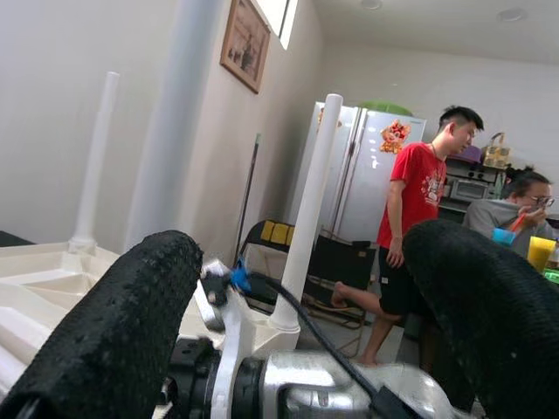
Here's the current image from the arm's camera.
* **real distance the spot at pixel [535, 327] to the spot at pixel [238, 368]:** 21 cm
* **straight-line distance the spot at pixel [442, 305] to the spot at pixel [536, 313]:** 2 cm
* **camera range to the spot at pixel [535, 327]:** 6 cm
* **the spot at pixel [15, 345] distance to camera:** 37 cm
* **which farther the spot at pixel [416, 274] or the spot at pixel [89, 257]:** the spot at pixel [89, 257]
* **camera distance the spot at pixel [442, 305] minus the spot at pixel [536, 313]:** 2 cm
* **the spot at pixel [238, 368] distance to camera:** 23 cm
